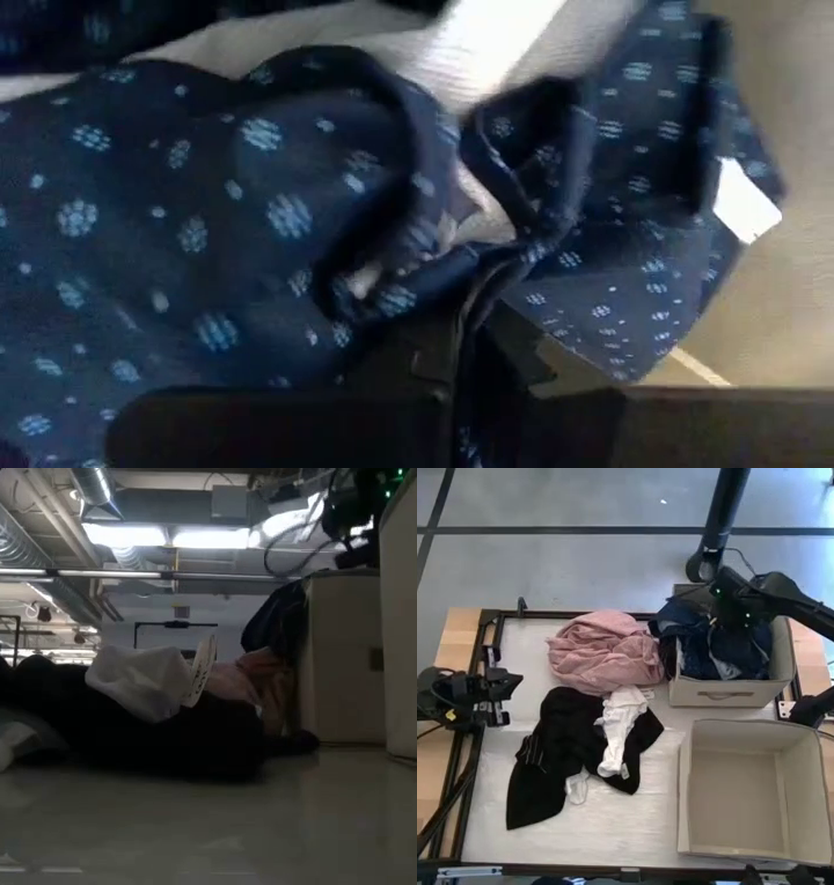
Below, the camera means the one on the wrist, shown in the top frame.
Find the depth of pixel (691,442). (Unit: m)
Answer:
0.035 meters
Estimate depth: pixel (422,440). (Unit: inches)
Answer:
1.4 inches
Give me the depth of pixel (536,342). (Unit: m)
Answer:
0.072 meters
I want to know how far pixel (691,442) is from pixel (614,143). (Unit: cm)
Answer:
11.3 centimeters
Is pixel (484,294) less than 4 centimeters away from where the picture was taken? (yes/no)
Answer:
No
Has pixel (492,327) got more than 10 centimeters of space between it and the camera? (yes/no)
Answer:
No
